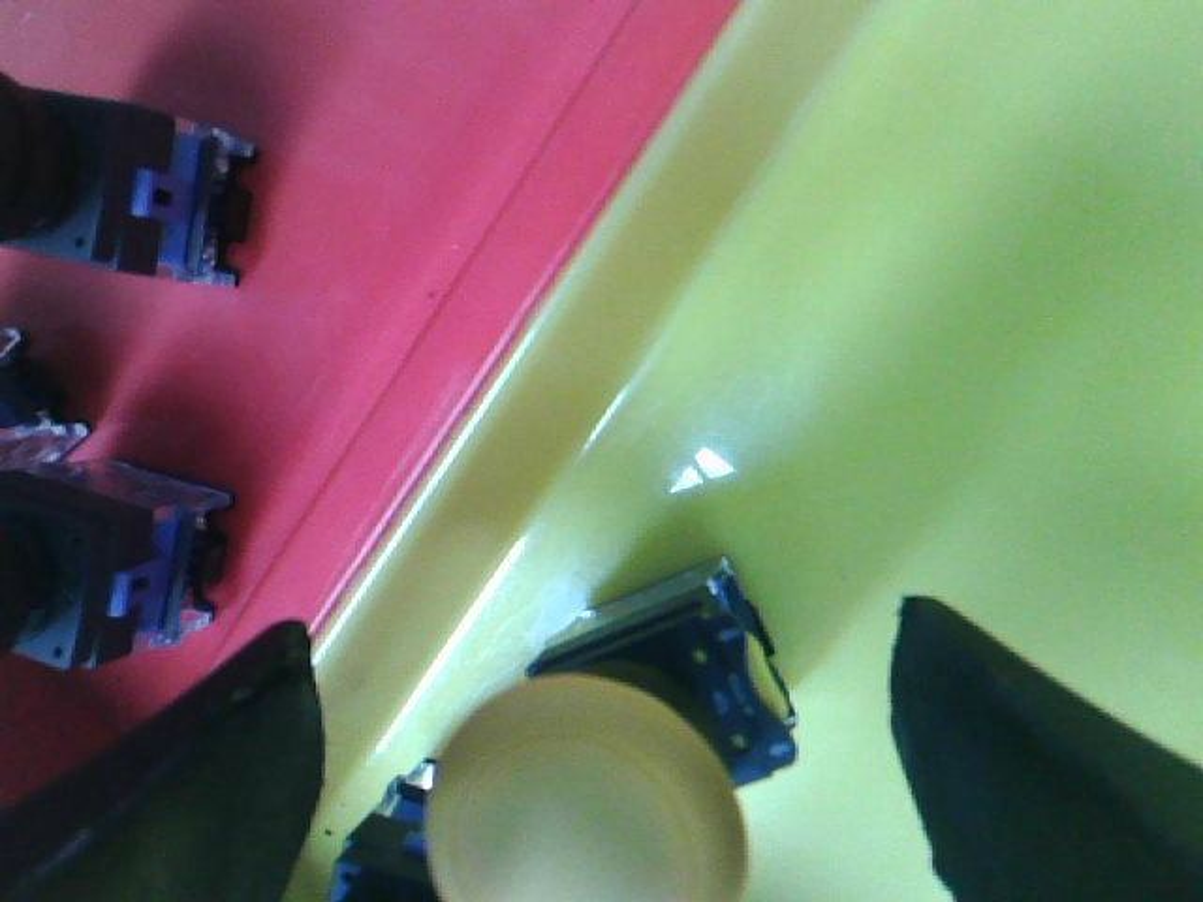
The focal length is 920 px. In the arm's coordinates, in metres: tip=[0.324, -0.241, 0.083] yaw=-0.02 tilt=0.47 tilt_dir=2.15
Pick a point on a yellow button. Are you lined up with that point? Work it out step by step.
Yellow button: pixel (593, 799)
Spot straight below the gripper: (613, 681)
Offset right in the picture ≈ 0.003 m
Offset up in the picture ≈ -0.007 m
Picture right, in the arm's axes = (cos(yaw), sin(yaw)) = (cos(-0.02), sin(-0.02)) = (1.000, -0.020)
Picture up, in the arm's axes = (-sin(yaw), cos(yaw)) = (0.020, 1.000)
Move = offset right × picture right + offset up × picture up = 0.003 × (1.000, -0.020) + (-0.007) × (0.020, 1.000) = (0.003, -0.007) m
Goal = tip + move = (0.324, -0.241) + (0.003, -0.007) = (0.327, -0.248) m
Distance to move = √(0.003² + (-0.007)²) = 0.008 m
Lined up (within 0.02 m)? 0.008 < 0.02, so yes
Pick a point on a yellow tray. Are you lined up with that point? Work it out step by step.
Yellow tray: pixel (940, 320)
Spot straight below the gripper: (613, 681)
Offset right in the picture ≈ 0.044 m
Offset up in the picture ≈ 0.051 m
Picture right, in the arm's axes = (cos(yaw), sin(yaw)) = (cos(-0.02), sin(-0.02)) = (1.000, -0.020)
Picture up, in the arm's axes = (-sin(yaw), cos(yaw)) = (0.020, 1.000)
Move = offset right × picture right + offset up × picture up = 0.044 × (1.000, -0.020) + 0.051 × (0.020, 1.000) = (0.045, 0.050) m
Goal = tip + move = (0.324, -0.241) + (0.045, 0.050) = (0.369, -0.191) m
Distance to move = √(0.045² + 0.050²) = 0.067 m
Lined up (within 0.02 m)? 0.067 ≥ 0.02, so no
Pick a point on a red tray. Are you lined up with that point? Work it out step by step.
Red tray: pixel (397, 170)
Spot straight below the gripper: (613, 681)
Offset right in the picture ≈ -0.055 m
Offset up in the picture ≈ 0.086 m
Picture right, in the arm's axes = (cos(yaw), sin(yaw)) = (cos(-0.02), sin(-0.02)) = (1.000, -0.020)
Picture up, in the arm's axes = (-sin(yaw), cos(yaw)) = (0.020, 1.000)
Move = offset right × picture right + offset up × picture up = -0.055 × (1.000, -0.020) + 0.086 × (0.020, 1.000) = (-0.053, 0.087) m
Goal = tip + move = (0.324, -0.241) + (-0.053, 0.087) = (0.271, -0.154) m
Distance to move = √((-0.053)² + 0.087²) = 0.102 m
Lined up (within 0.02 m)? 0.102 ≥ 0.02, so no
